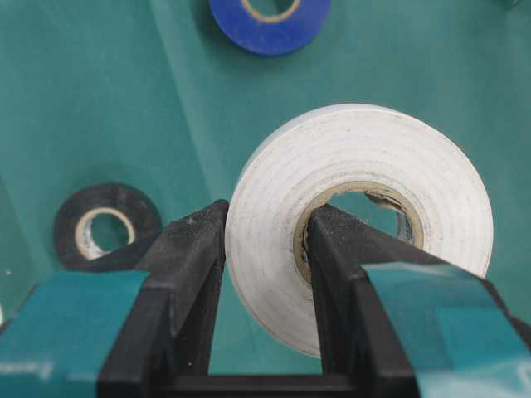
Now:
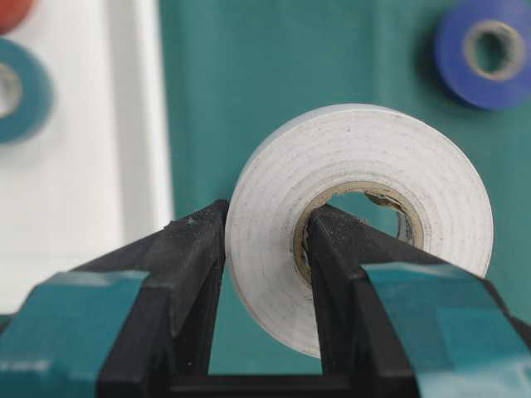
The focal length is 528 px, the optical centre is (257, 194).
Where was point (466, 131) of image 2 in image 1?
[273, 81]
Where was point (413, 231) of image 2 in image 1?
moved
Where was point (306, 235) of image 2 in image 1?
moved
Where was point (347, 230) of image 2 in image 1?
on the gripper
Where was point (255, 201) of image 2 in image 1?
moved
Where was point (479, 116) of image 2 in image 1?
[282, 62]
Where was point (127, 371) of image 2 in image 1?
on the gripper
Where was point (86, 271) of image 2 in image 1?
on the gripper
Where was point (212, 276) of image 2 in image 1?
on the gripper
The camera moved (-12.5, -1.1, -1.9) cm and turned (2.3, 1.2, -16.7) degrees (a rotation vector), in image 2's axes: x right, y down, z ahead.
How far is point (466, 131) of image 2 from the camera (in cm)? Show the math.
Match in image 1: (273, 81)
Lens distortion: small
Corrected for the turn = (273, 81) rotated by (-2.3, -1.2, 16.7) degrees = (290, 110)
Shift in x = 290 − 466 = -176 px
Pixels from centre = 290 − 257 = 33 px
Depth = (focal length × move right − pixels from centre × move ahead) ÷ shift = (528 × (-12.5) − 33 × (-1.9)) ÷ (-176) = (-6600 − (-62.7)) ÷ (-176) = -6537.3 ÷ (-176) = 37.1 cm
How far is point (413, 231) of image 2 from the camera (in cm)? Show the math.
Match in image 1: it moved, so can't triangulate
Estimated depth ≈ 14.5 cm
